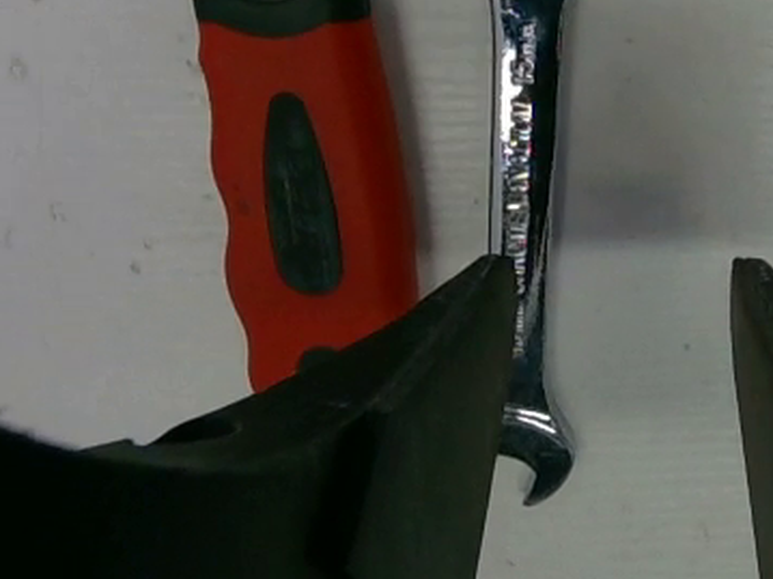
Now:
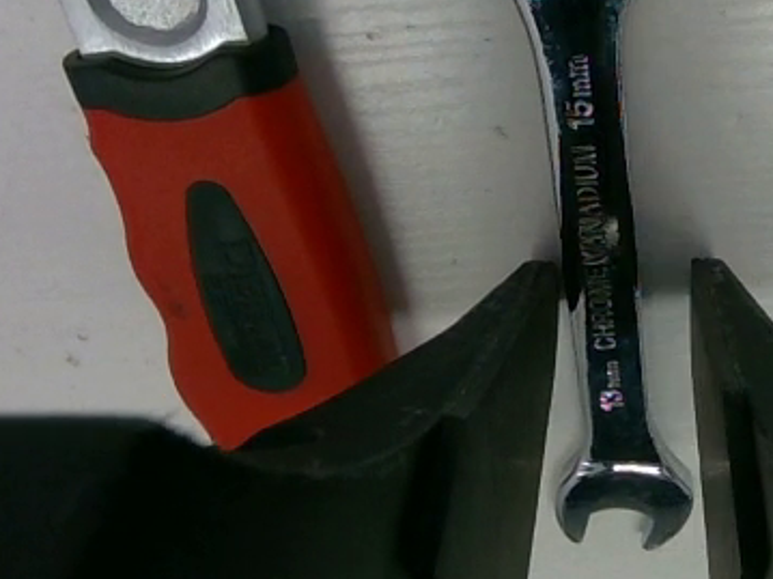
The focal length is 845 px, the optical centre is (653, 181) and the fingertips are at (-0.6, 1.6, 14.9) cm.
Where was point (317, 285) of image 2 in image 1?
[362, 196]
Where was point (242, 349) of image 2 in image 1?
[290, 251]
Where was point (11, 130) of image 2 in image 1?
[130, 49]
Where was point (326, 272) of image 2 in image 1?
[370, 186]
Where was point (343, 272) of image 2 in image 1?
[384, 189]
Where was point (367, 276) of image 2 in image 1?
[402, 198]
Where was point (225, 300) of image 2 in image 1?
[284, 202]
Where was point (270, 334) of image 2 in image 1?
[317, 238]
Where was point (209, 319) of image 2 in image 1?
[268, 219]
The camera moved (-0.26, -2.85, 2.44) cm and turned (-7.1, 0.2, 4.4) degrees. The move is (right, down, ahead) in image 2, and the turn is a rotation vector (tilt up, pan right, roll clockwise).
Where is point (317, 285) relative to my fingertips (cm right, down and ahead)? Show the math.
In image 1: (362, 196)
Lens distortion: small
With the camera's turn undone = (362, 196) rotated by (7.1, -0.2, -4.4) degrees = (356, 114)
Parallax in y = 114 - 285 = -171 px
Pixels from centre = 114 - 181 = -67 px
Depth = (focal length * move down - pixels from centre * move ahead) / parallax = (845 * (-2.85) - (-67) * 2.44) / (-171) = (-2408.25 - (-163.48)) / (-171) = -2244.77 / (-171) = 13.1 cm
Right of the camera = (x - centre x) * depth / focal length = (317 - 653) * 13.1 / 845 = -5.2 cm
Down from the camera = (y - centre y) * depth / focal length = (285 - 181) * 13.1 / 845 = 1.6 cm
Offset = (right, down, depth) - fingertips = (-5.2, 1.6, 13.1) - (-0.6, 1.6, 14.9) = (-4.6, 0.0, -1.8) cm
Would closing now pinch that exact spot? maybe
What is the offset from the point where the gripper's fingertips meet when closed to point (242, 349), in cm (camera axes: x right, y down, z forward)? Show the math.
In image 1: (290, 251)
Lens distortion: small
With the camera's turn undone = (290, 251) rotated by (7.1, -0.2, -4.4) degrees = (291, 174)
Parallax in y = 174 - 349 = -175 px
Pixels from centre = 174 - 181 = -7 px
Depth = (focal length * move down - pixels from centre * move ahead) / parallax = (845 * (-2.85) - (-7) * 2.44) / (-175) = (-2408.25 - (-17.08)) / (-175) = -2391.17 / (-175) = 13.7 cm
Right of the camera = (x - centre x) * depth / focal length = (242 - 653) * 13.7 / 845 = -6.7 cm
Down from the camera = (y - centre y) * depth / focal length = (349 - 181) * 13.7 / 845 = 2.7 cm
Offset = (right, down, depth) - fingertips = (-6.7, 2.7, 13.7) - (-0.6, 1.6, 14.9) = (-6.1, 1.1, -1.2) cm
Would closing now pinch that exact spot? no
